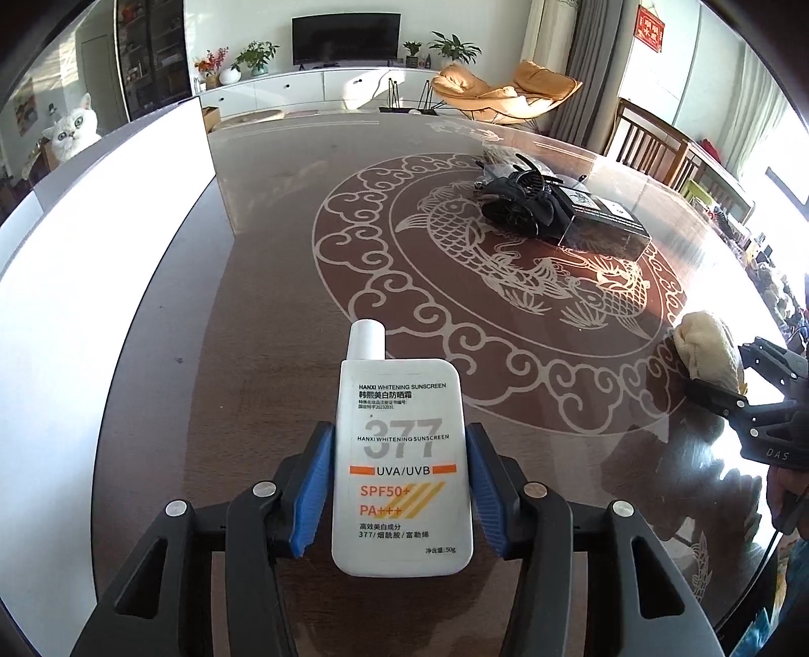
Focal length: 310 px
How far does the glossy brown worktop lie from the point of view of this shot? 5.5 inches
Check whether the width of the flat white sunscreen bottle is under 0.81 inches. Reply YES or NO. NO
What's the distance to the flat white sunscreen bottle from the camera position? 4.1 inches
